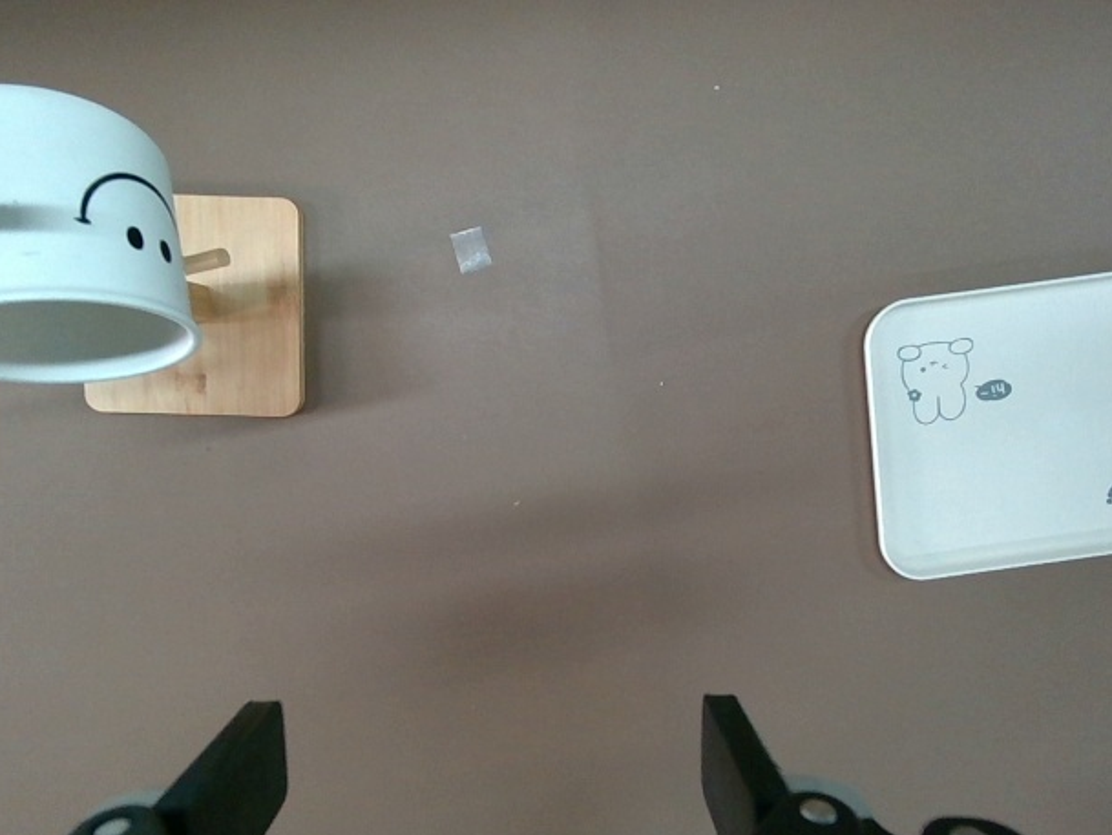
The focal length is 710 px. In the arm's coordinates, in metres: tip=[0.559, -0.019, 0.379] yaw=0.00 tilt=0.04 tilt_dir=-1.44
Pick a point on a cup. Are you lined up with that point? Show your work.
Cup: at (62, 220)
Spot straight below the gripper: (527, 463)
Gap right in the image: about -0.157 m
Gap up in the image: about 0.133 m
Image right, in the arm's axes = (cos(yaw), sin(yaw)) = (cos(0.00), sin(0.00)) = (1.000, 0.000)
Image up, in the arm's axes = (-sin(yaw), cos(yaw)) = (0.000, 1.000)
Move = gap right * image right + gap up * image up = -0.157 * (1.000, 0.000) + 0.133 * (0.000, 1.000) = (-0.157, 0.133) m
Target = tip + move = (0.559, -0.019) + (-0.157, 0.133) = (0.402, 0.114) m
Distance to move = sqrt((-0.157)^2 + 0.133^2) = 0.206 m
Lined up (within 0.02 m)? 0.206 >= 0.02, so no
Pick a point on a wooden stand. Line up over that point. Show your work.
Wooden stand: at (245, 311)
Spot straight below the gripper: (527, 463)
Gap right in the image: about -0.205 m
Gap up in the image: about 0.118 m
Image right, in the arm's axes = (cos(yaw), sin(yaw)) = (cos(0.00), sin(0.00)) = (1.000, 0.000)
Image up, in the arm's axes = (-sin(yaw), cos(yaw)) = (0.000, 1.000)
Move = gap right * image right + gap up * image up = -0.205 * (1.000, 0.000) + 0.118 * (0.000, 1.000) = (-0.205, 0.118) m
Target = tip + move = (0.559, -0.019) + (-0.205, 0.118) = (0.354, 0.099) m
Distance to move = sqrt((-0.205)^2 + 0.118^2) = 0.237 m
Lined up already (within 0.02 m)? 0.237 >= 0.02, so no
